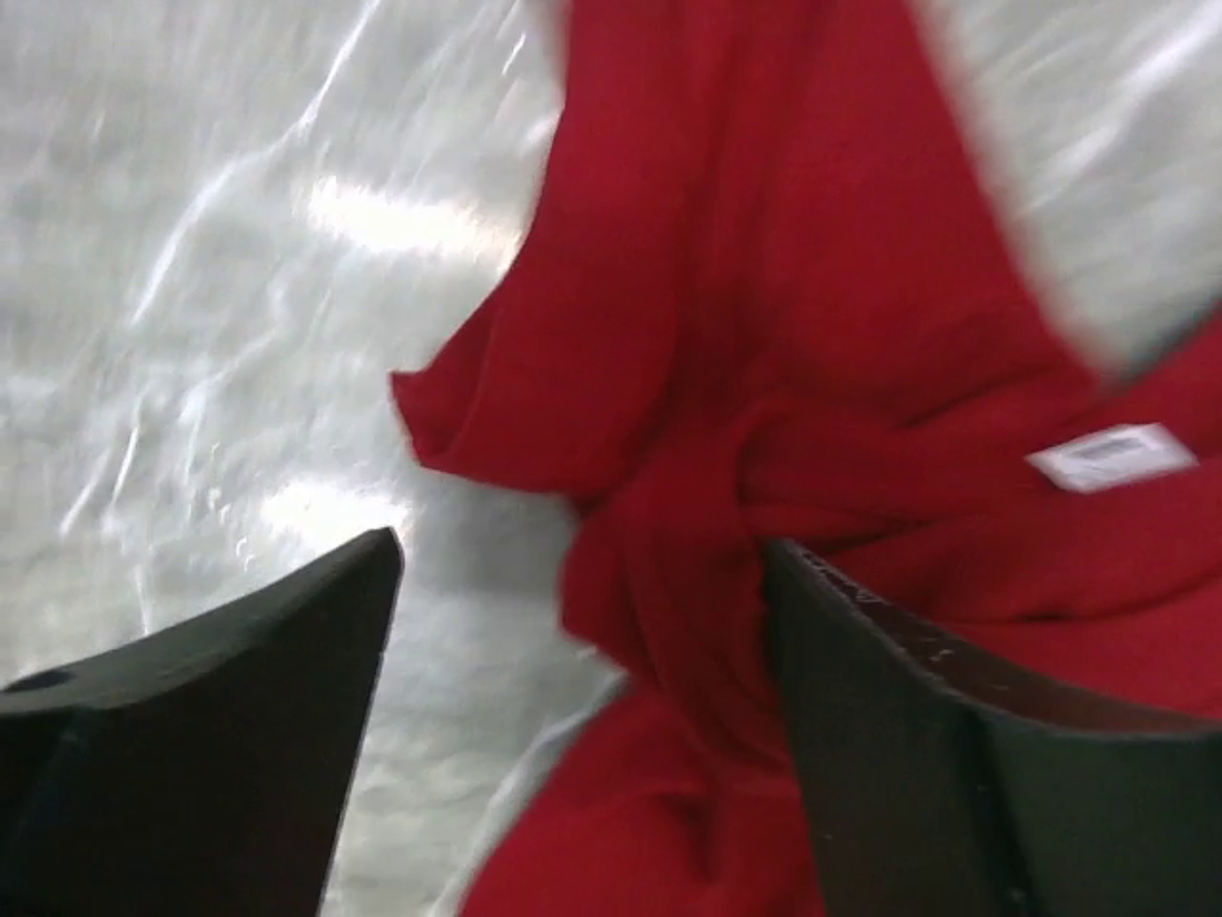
Actual length of the white label, please. I need it in cm. Roughly is fine. Say it as you would aloud. -> Three centimetres.
Estimate the distance that separates the clothing seen at <760, 325> and the white label seen at <1117, 457>. I need it in cm. Roughly is fine. Say it as you would aloud. -> Nine centimetres.
Does the white label surpass 2.6 centimetres in width? Answer yes or no. -> No.
Can you tell how far the white label is from the camera (cm)? Roughly is fine. Say it as you would aloud. -> Seventeen centimetres.
